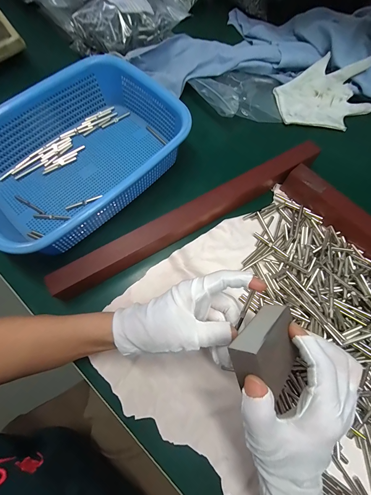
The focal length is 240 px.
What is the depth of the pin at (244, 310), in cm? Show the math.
Endpoints: (253, 290), (236, 330)
Actual size: about 4.0 cm
Size in pixels = sqrt((253 - 236)^2 + (330 - 290)^2) = 43 px
Depth = focal length * actual size / size in pixels = 240 * 4.0 / 43 = 22.3 cm
